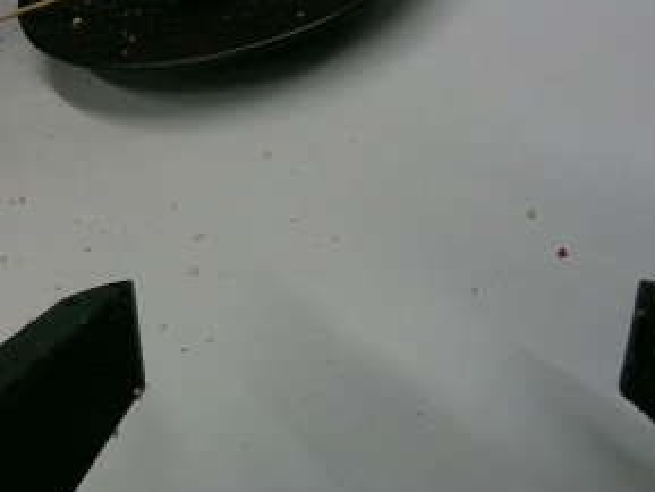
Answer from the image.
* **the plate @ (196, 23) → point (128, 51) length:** 35 mm
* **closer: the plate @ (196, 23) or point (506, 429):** point (506, 429)
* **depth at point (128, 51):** 200 mm
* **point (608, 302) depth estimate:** 124 mm
